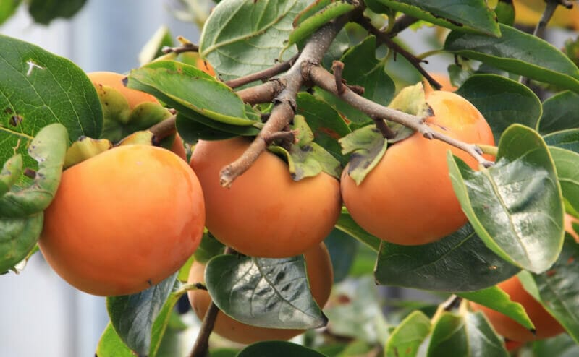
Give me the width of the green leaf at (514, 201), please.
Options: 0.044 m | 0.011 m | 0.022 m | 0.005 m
0.044 m
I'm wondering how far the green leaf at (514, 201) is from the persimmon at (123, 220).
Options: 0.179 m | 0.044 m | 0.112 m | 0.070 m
0.179 m
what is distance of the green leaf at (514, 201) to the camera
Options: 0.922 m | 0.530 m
0.530 m
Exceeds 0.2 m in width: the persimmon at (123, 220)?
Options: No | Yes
No
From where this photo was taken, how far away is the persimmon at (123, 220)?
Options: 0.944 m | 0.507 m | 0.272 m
0.507 m
